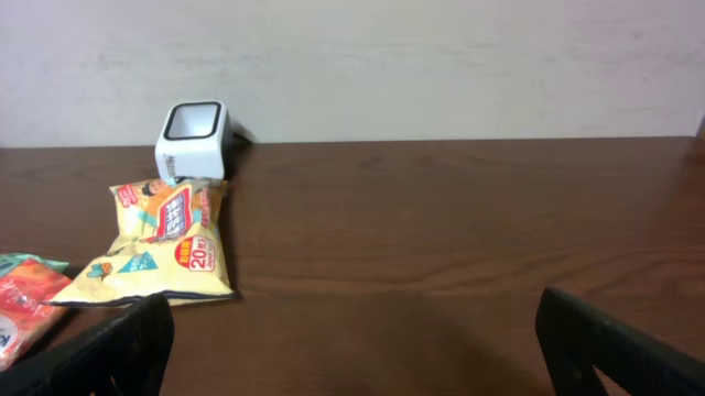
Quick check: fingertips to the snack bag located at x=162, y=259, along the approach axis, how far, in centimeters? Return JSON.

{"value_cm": 17.7}

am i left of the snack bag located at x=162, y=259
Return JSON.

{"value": false}

